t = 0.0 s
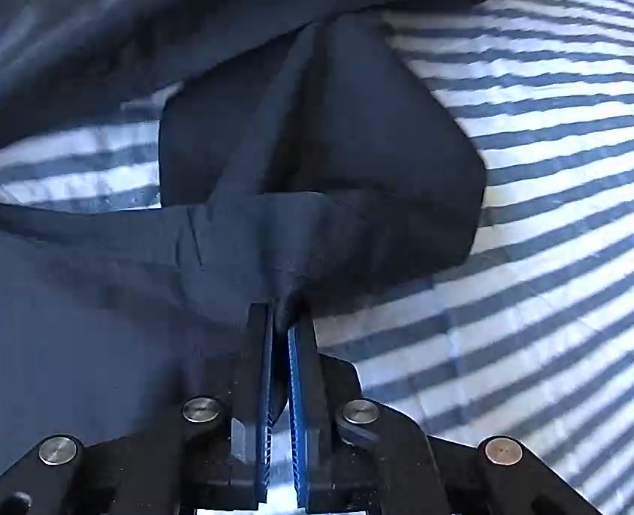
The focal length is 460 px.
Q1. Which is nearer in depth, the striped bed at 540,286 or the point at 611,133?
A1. The striped bed at 540,286

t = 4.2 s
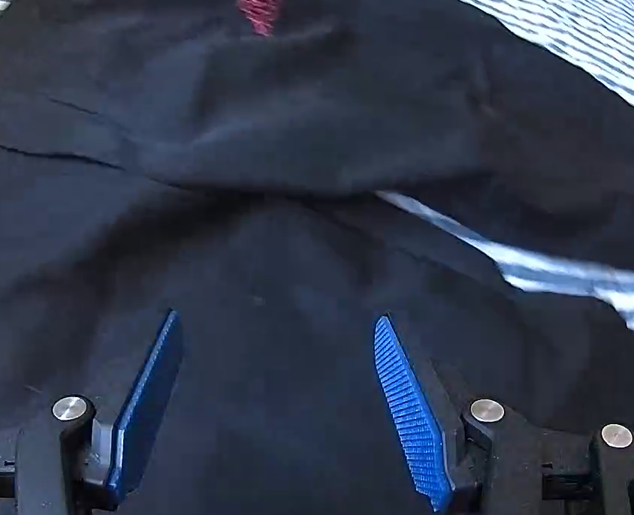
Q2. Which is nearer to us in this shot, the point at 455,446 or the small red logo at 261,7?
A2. The point at 455,446

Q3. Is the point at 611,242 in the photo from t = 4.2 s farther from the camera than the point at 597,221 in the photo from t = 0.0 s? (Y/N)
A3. Y

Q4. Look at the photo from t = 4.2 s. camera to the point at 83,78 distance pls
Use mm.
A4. 290 millimetres

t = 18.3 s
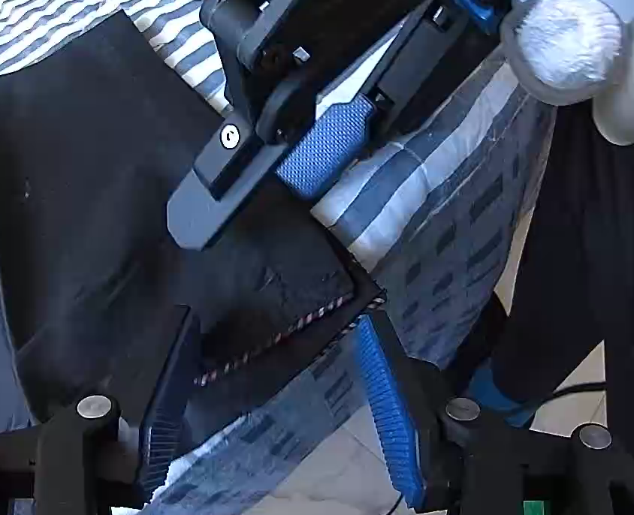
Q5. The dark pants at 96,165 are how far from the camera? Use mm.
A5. 175 millimetres

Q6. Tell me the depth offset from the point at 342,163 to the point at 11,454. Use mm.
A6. -84 millimetres

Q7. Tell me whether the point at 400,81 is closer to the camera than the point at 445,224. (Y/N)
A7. Y

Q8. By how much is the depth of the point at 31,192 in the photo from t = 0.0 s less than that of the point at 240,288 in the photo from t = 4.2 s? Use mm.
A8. 69 millimetres

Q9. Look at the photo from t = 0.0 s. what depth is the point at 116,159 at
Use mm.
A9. 198 millimetres

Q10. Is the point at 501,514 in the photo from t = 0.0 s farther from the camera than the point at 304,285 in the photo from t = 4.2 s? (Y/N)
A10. N

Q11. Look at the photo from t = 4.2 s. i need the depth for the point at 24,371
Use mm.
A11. 206 millimetres

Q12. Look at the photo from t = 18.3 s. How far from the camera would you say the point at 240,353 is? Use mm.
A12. 138 millimetres

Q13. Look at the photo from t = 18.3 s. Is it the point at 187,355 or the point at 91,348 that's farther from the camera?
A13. The point at 91,348

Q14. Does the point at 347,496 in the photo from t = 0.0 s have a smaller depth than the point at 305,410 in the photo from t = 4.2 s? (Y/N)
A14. Y

